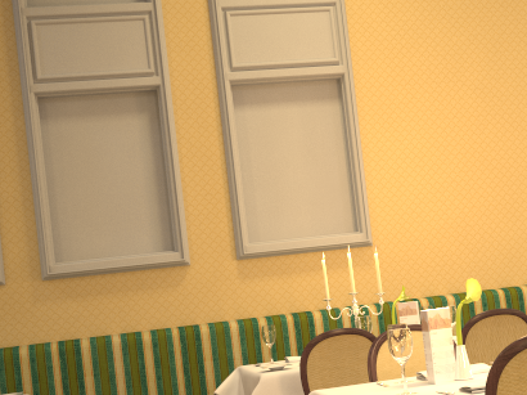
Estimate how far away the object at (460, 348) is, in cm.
425.4
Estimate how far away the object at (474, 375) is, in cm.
450.6
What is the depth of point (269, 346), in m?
6.719
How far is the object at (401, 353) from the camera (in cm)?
446.4
